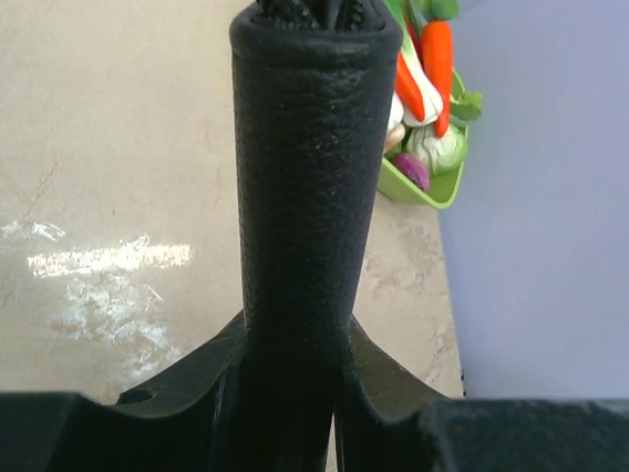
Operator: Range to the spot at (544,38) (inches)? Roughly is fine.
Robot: Depth: 27 inches.
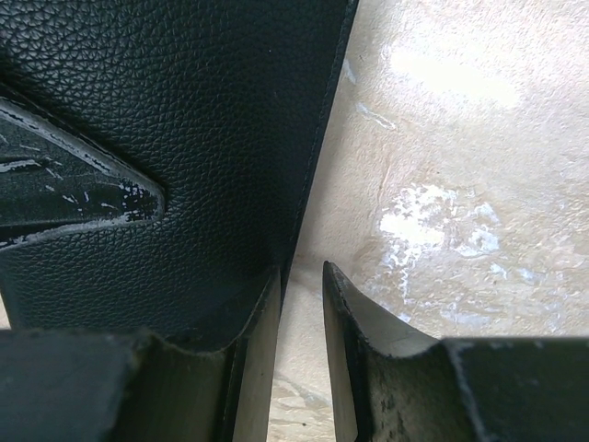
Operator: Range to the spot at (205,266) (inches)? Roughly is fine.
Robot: Depth: 6 inches.
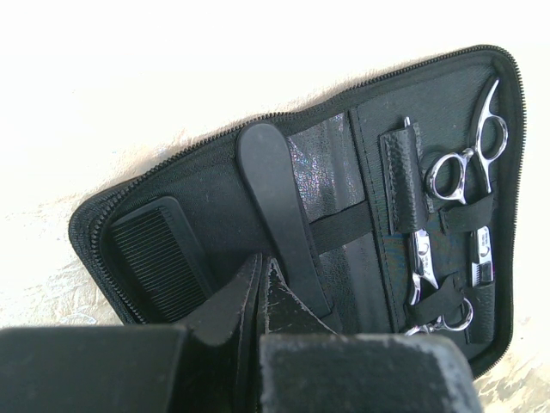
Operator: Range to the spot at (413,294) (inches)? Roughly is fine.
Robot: Depth: 8 inches.
